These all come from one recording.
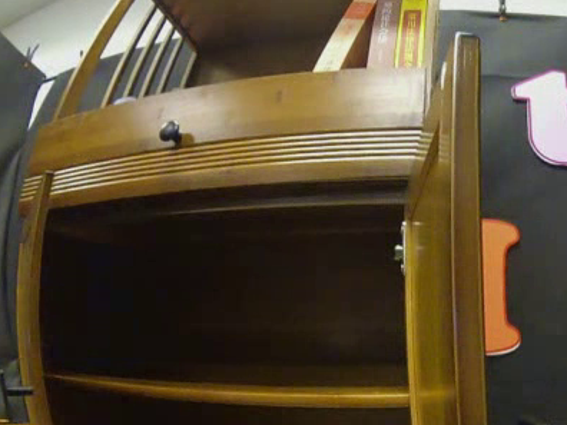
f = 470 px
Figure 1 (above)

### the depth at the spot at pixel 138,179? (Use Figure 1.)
54.5 cm

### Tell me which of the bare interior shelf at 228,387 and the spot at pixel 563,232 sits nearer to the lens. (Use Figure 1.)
the bare interior shelf at 228,387

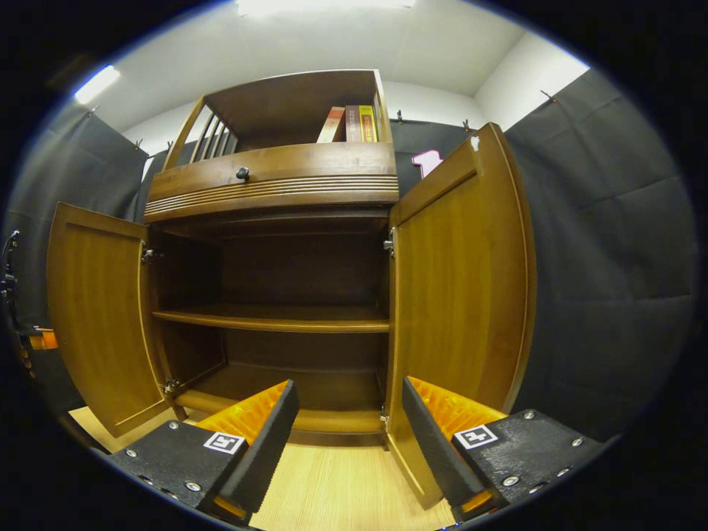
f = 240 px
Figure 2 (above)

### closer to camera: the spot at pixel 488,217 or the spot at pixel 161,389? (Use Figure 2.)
the spot at pixel 488,217

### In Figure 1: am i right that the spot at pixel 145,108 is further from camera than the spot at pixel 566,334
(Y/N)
N

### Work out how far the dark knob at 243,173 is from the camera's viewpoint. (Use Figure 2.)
37.8 cm

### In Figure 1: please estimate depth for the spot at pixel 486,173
95.2 cm

